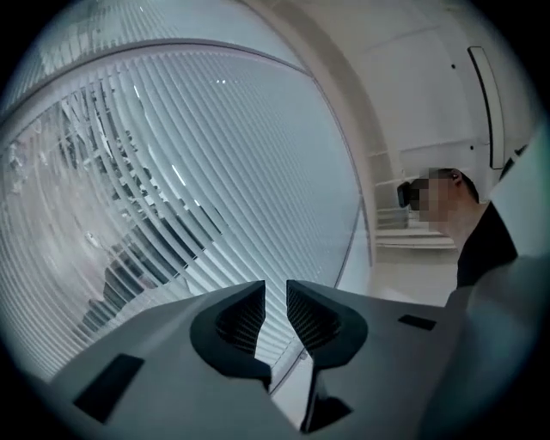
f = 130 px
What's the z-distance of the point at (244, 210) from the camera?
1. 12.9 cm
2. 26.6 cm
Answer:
2. 26.6 cm
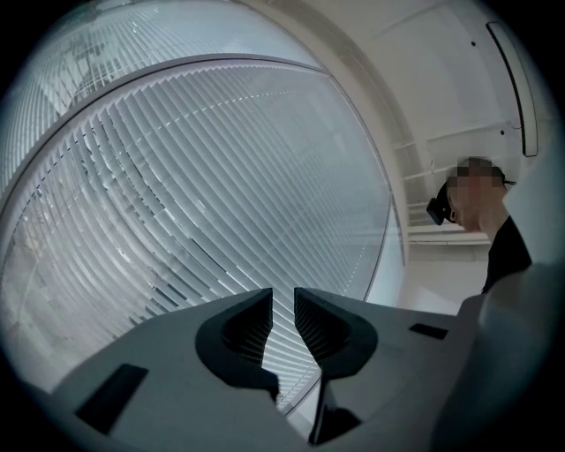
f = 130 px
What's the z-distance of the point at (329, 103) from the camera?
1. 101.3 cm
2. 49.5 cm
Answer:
2. 49.5 cm
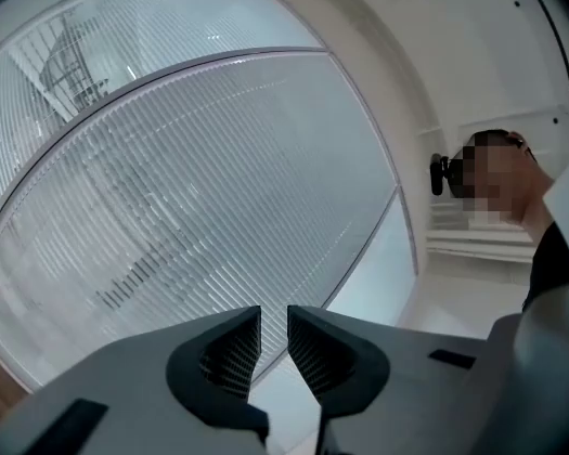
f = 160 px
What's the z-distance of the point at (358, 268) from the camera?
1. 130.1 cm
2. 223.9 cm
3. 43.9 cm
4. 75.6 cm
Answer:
4. 75.6 cm
